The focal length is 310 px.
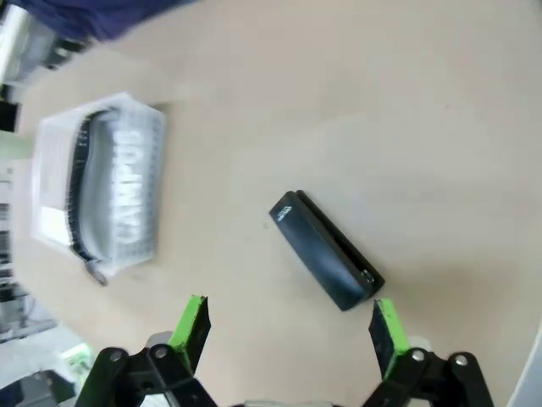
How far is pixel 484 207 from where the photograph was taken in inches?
8.71

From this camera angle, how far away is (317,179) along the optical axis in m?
0.290

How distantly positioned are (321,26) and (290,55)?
4.7cm

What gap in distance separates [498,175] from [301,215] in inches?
7.11

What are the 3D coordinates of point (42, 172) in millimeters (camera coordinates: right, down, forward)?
(-416, -69, 446)

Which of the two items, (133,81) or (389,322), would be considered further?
(133,81)

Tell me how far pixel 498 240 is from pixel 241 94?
0.300 metres

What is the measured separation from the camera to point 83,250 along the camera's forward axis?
325mm

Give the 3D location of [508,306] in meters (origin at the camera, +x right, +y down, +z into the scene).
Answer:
(0.216, 0.087, 0.209)

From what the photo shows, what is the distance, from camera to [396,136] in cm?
25.5

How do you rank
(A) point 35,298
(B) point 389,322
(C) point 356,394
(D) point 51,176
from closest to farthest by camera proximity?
1. (B) point 389,322
2. (C) point 356,394
3. (D) point 51,176
4. (A) point 35,298

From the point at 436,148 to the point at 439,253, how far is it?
9.2 cm

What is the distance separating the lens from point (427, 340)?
0.243 metres

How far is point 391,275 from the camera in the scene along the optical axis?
0.260 meters

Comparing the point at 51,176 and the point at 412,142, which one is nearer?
the point at 412,142

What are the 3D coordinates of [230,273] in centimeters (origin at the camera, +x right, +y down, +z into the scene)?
(-4.5, 7.0, 33.6)

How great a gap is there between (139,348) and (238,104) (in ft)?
1.277

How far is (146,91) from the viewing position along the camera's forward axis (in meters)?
0.400

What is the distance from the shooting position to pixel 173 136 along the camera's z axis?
373 mm

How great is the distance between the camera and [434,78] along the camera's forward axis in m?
0.236

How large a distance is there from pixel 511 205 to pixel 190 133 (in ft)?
1.164

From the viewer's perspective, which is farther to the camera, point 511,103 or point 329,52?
point 329,52

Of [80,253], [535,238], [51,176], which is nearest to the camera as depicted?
[535,238]
